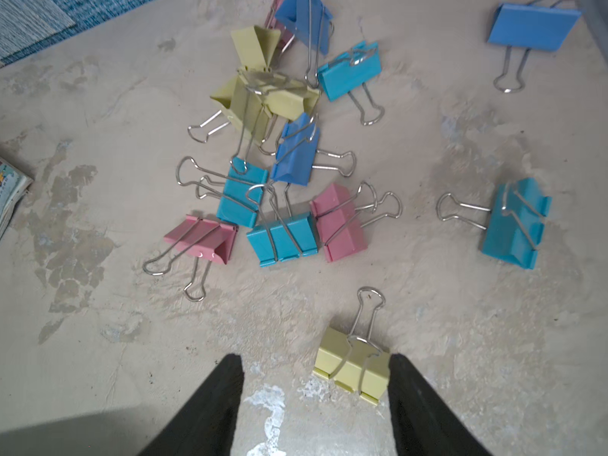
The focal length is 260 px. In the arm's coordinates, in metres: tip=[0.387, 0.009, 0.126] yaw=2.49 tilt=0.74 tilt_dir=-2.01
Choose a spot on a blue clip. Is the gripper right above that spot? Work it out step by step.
Blue clip: at (292, 15)
Going straight down, the gripper lands at: (341, 334)
Offset right in the picture ≈ -0.032 m
Offset up in the picture ≈ 0.240 m
Picture right, in the arm's axes = (cos(yaw), sin(yaw)) = (cos(2.49), sin(2.49)) = (-0.795, 0.606)
Picture up, in the arm's axes = (-sin(yaw), cos(yaw)) = (-0.606, -0.795)
Move = offset right × picture right + offset up × picture up = -0.032 × (-0.795, 0.606) + 0.240 × (-0.606, -0.795) = (-0.120, -0.210) m
Goal = tip + move = (0.387, 0.009) + (-0.120, -0.210) = (0.267, -0.201) m
Distance to move = √((-0.120)² + (-0.210)²) = 0.242 m
Lined up (within 0.02 m)? 0.242 ≥ 0.02, so no
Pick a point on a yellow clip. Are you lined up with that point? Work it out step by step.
Yellow clip: at (350, 361)
Going straight down, the gripper lands at: (341, 334)
Offset right in the picture ≈ 0.007 m
Offset up in the picture ≈ -0.015 m
Picture right, in the arm's axes = (cos(yaw), sin(yaw)) = (cos(2.49), sin(2.49)) = (-0.795, 0.606)
Picture up, in the arm's axes = (-sin(yaw), cos(yaw)) = (-0.606, -0.795)
Move = offset right × picture right + offset up × picture up = 0.007 × (-0.795, 0.606) + (-0.015) × (-0.606, -0.795) = (0.004, 0.016) m
Goal = tip + move = (0.387, 0.009) + (0.004, 0.016) = (0.391, 0.025) m
Distance to move = √(0.004² + 0.016²) = 0.016 m
Lined up (within 0.02 m)? 0.016 < 0.02, so yes
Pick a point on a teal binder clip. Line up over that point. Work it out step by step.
Teal binder clip: at (520, 209)
Going straight down, the gripper lands at: (341, 334)
Offset right in the picture ≈ 0.123 m
Offset up in the picture ≈ 0.079 m
Picture right, in the arm's axes = (cos(yaw), sin(yaw)) = (cos(2.49), sin(2.49)) = (-0.795, 0.606)
Picture up, in the arm's axes = (-sin(yaw), cos(yaw)) = (-0.606, -0.795)
Move = offset right × picture right + offset up × picture up = 0.123 × (-0.795, 0.606) + 0.079 × (-0.606, -0.795) = (-0.146, 0.012) m
Goal = tip + move = (0.387, 0.009) + (-0.146, 0.012) = (0.241, 0.021) m
Distance to move = √((-0.146)² + 0.012²) = 0.146 m
Lined up to begin with (within 0.02 m)? 0.146 ≥ 0.02, so no
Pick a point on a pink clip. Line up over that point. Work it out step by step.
Pink clip: at (214, 249)
Going straight down, the gripper lands at: (341, 334)
Offset right in the picture ≈ -0.100 m
Offset up in the picture ≈ 0.059 m
Picture right, in the arm's axes = (cos(yaw), sin(yaw)) = (cos(2.49), sin(2.49)) = (-0.795, 0.606)
Picture up, in the arm's axes = (-sin(yaw), cos(yaw)) = (-0.606, -0.795)
Move = offset right × picture right + offset up × picture up = -0.100 × (-0.795, 0.606) + 0.059 × (-0.606, -0.795) = (0.044, -0.108) m
Goal = tip + move = (0.387, 0.009) + (0.044, -0.108) = (0.431, -0.099) m
Distance to move = √(0.044² + (-0.108)²) = 0.117 m
Lined up to begin with (within 0.02 m)? 0.117 ≥ 0.02, so no
